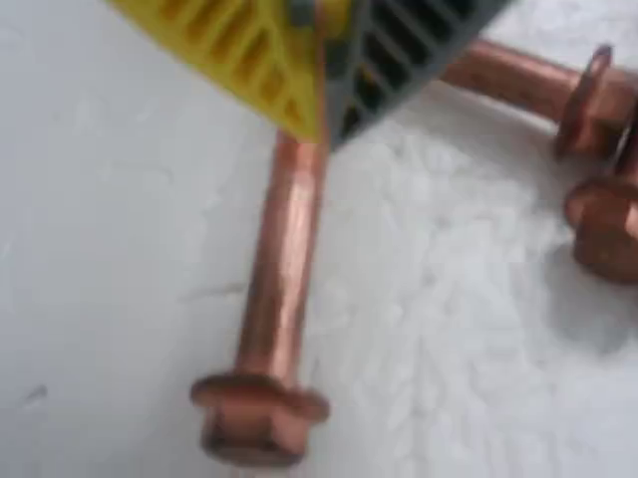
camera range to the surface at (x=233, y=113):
17.1 centimeters.
